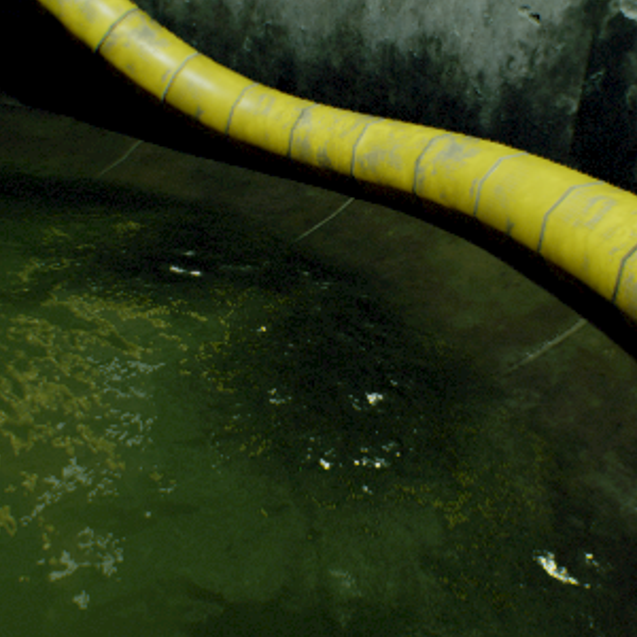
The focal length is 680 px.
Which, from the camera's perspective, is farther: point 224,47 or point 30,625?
point 224,47

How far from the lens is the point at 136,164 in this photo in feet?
14.2

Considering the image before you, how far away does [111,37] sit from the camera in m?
3.89

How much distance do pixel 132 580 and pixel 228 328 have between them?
1.15 m

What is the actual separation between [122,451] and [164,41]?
269cm

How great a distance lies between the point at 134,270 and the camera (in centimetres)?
325

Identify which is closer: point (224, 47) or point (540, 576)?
point (540, 576)

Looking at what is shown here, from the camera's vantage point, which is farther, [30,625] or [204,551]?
[204,551]

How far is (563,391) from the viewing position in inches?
89.9

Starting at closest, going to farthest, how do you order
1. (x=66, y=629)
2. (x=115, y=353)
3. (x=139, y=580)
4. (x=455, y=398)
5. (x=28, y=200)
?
(x=66, y=629)
(x=139, y=580)
(x=455, y=398)
(x=115, y=353)
(x=28, y=200)

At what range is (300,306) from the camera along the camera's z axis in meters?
3.00

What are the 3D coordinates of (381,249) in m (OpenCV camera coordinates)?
(0.32, -0.36, 3.35)

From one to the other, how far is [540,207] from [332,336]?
0.97 m

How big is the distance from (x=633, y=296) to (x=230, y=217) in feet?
7.68

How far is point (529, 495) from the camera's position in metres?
1.95

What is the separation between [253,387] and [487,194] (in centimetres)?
129

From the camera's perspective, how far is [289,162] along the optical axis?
391 centimetres

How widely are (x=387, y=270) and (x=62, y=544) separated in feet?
5.93

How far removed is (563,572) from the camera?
1.72m

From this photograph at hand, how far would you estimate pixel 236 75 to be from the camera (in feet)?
13.3

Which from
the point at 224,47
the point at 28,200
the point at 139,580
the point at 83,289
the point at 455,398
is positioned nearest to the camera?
the point at 139,580

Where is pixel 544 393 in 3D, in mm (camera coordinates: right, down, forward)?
(765, 236, 2301)

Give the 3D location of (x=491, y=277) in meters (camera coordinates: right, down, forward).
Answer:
(0.76, -0.20, 2.93)
